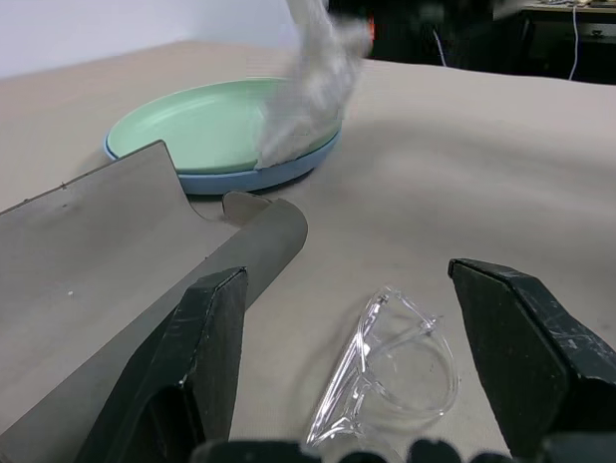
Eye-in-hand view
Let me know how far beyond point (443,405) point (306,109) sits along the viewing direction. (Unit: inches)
3.7 inches.

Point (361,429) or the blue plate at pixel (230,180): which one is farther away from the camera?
The blue plate at pixel (230,180).

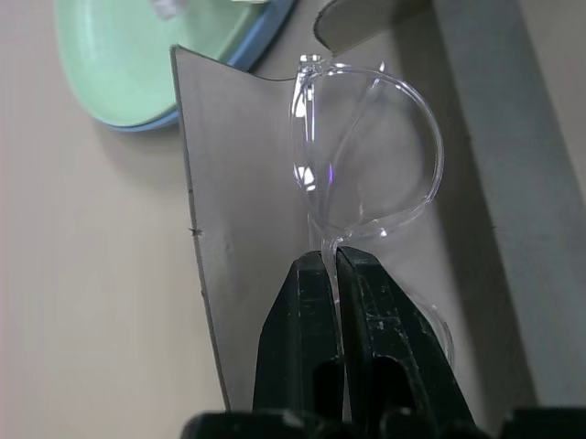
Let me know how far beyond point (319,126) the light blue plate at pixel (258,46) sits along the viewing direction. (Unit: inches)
1.1 inches.

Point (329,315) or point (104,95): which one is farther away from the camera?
Point (104,95).

